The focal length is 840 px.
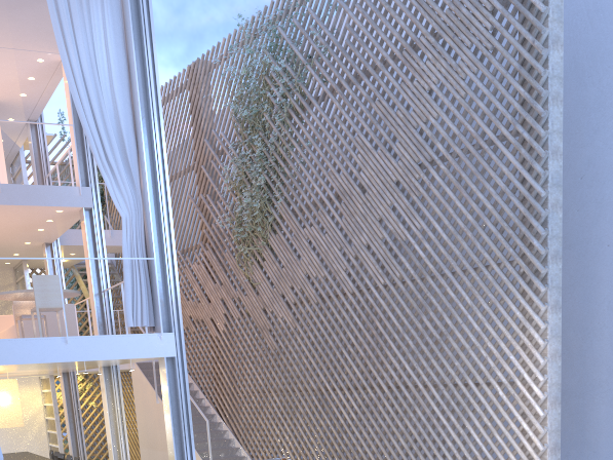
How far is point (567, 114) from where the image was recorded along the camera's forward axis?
704 cm

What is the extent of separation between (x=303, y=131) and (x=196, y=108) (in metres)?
2.19

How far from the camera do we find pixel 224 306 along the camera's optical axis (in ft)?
30.2

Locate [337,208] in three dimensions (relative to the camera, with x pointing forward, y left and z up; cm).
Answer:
(766, -25, 14)

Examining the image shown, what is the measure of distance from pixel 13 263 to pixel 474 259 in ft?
21.9

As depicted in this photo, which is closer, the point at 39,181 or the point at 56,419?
the point at 39,181

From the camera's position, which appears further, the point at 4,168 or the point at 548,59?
the point at 4,168

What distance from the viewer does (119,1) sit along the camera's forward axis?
658 cm

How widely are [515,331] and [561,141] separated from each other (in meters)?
1.15

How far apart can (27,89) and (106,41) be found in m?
2.71

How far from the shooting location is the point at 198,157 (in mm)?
9789

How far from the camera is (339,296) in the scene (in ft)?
24.8

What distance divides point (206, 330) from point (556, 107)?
4.82 metres

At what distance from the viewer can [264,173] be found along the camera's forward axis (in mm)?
8456

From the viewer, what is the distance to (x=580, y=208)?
22.3 ft

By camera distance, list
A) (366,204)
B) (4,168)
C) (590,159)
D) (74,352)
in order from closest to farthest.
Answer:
(74,352)
(590,159)
(366,204)
(4,168)

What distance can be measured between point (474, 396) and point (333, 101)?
9.00ft

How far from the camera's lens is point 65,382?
31.0 ft

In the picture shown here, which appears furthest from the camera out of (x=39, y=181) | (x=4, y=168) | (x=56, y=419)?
(x=56, y=419)

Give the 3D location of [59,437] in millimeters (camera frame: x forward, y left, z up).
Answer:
(10397, 3078, -2417)

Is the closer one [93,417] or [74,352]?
[74,352]

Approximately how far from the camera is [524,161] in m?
5.99

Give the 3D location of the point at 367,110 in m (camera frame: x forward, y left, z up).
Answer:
(7.28, -0.46, 0.82)
